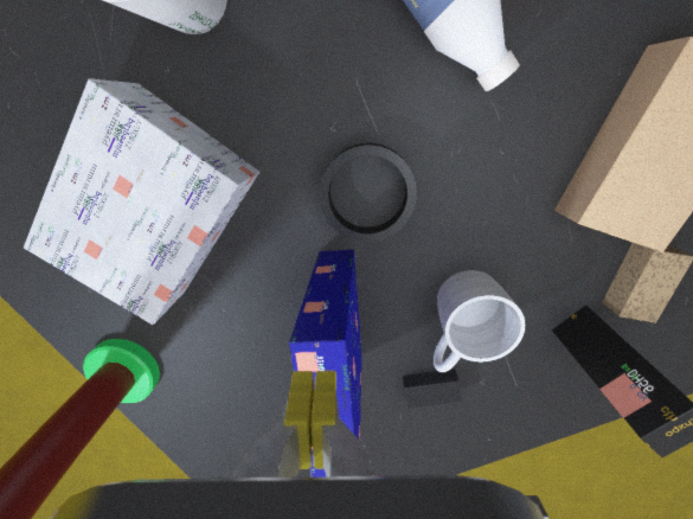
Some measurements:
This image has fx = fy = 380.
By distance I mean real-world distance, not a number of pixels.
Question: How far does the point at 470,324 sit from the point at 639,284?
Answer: 16.3 cm

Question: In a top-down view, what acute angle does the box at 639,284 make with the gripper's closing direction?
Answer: 80 degrees

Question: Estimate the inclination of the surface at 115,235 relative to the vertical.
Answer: 90 degrees

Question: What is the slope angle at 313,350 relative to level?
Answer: 0 degrees

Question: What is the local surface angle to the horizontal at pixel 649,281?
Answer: 0 degrees

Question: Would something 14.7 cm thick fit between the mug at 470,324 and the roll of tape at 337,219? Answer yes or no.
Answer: no

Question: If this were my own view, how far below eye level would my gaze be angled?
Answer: 68 degrees

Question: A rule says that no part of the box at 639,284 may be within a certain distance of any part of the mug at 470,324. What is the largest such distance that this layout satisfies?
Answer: 10.7 cm

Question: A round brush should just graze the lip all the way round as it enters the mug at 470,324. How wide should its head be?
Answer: 6.7 cm

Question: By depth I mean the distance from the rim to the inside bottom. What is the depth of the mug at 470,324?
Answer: 5.8 cm

